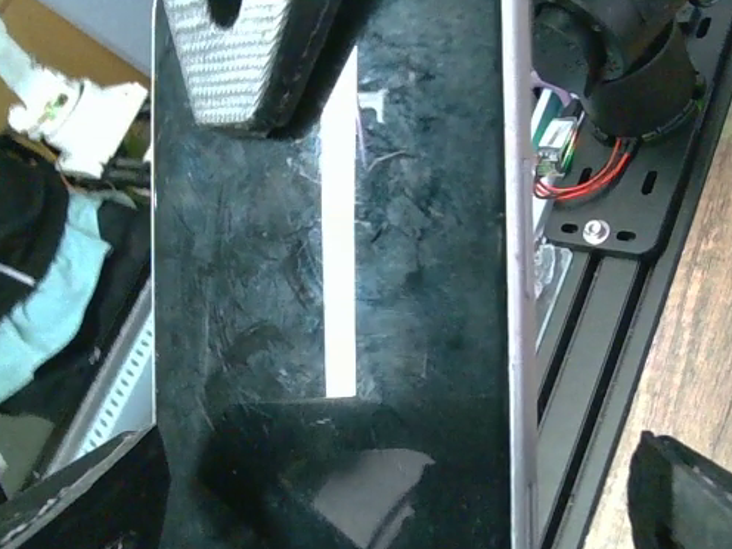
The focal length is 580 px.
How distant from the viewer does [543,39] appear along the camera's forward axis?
0.267 m

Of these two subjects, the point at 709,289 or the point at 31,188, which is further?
the point at 31,188

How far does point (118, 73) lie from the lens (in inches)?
118.53

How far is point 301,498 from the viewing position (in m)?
0.085

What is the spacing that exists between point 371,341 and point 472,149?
1.14 inches

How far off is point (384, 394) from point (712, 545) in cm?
4.3

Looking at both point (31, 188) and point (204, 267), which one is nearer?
point (204, 267)

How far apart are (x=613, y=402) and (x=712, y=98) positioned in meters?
0.189

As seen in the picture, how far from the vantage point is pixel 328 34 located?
0.274 ft

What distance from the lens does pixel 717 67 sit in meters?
0.326

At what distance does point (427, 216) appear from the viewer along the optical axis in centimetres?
7.5

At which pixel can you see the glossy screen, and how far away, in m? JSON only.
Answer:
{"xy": [343, 281], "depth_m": 0.082}

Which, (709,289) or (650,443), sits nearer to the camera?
(650,443)

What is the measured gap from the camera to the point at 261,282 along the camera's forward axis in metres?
0.089

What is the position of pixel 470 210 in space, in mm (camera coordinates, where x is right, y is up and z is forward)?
(13, 8, 72)

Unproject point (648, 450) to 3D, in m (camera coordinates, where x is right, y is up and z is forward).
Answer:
(0.042, -0.026, 0.083)

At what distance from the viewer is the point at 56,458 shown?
0.638 meters
